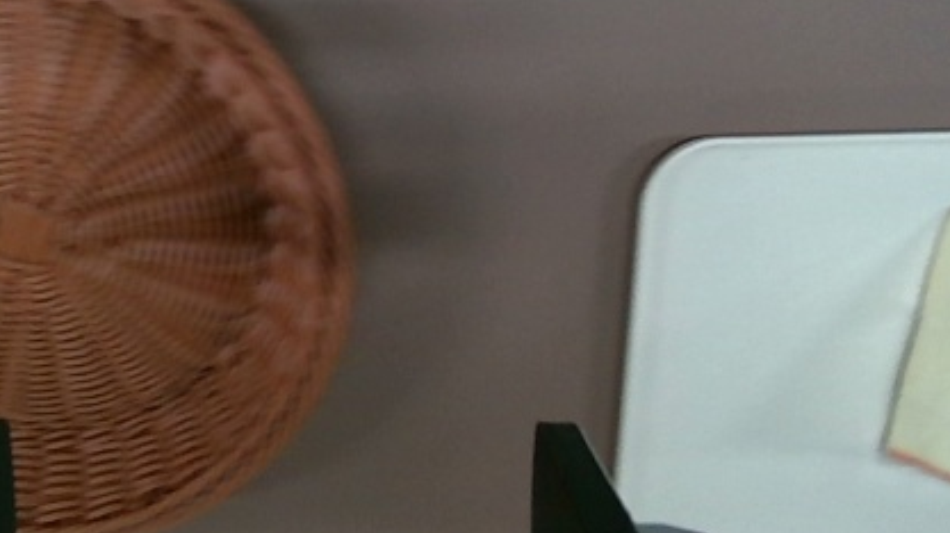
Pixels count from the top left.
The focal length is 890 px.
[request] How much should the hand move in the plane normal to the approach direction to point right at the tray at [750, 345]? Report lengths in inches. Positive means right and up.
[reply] (8.7, -3.7)
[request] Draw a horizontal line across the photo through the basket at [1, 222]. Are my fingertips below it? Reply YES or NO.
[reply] YES
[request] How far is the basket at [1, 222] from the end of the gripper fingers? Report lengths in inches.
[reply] 11.2
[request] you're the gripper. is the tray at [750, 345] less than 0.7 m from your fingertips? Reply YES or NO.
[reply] YES
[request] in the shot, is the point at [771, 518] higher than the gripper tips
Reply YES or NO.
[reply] NO
